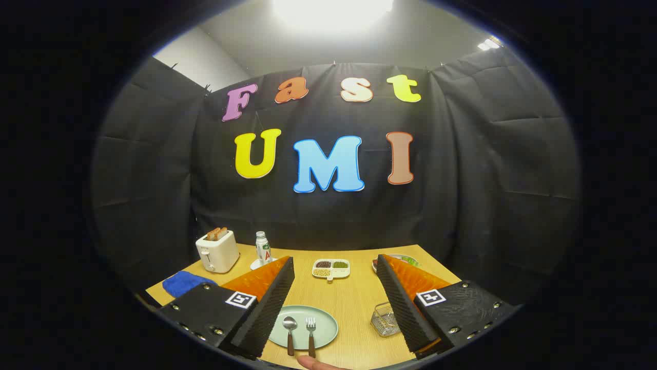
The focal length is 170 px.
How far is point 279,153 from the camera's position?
87.5cm

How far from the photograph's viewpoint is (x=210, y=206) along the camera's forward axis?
3.100ft

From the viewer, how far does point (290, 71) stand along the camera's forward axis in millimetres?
870

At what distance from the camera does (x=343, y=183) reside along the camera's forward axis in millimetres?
845

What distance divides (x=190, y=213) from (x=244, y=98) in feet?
3.66

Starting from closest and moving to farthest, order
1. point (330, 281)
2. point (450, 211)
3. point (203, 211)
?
point (330, 281), point (450, 211), point (203, 211)

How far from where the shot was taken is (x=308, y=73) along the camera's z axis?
858 millimetres

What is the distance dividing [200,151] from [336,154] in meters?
1.03

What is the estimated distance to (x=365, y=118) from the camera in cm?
83.3

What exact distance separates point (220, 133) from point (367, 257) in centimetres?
128.6

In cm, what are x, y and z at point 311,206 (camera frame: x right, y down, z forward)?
(-10.7, 8.9, 86.2)

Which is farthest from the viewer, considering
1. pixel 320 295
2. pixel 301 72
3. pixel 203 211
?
pixel 203 211

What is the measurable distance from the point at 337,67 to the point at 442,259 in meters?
1.59

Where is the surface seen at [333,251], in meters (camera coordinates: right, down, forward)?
(0.005, 0.368, 0.854)

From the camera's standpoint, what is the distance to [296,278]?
584mm

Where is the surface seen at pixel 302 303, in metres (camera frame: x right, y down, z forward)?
(-0.098, 0.413, 0.422)

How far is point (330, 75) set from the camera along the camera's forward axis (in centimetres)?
84.5

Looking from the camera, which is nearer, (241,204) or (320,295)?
(320,295)

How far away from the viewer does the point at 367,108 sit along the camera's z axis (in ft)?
2.73

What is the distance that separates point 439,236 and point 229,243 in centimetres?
110.7

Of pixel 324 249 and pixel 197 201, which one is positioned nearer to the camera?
pixel 324 249

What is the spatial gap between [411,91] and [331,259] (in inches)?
47.57

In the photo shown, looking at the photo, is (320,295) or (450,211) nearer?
(320,295)
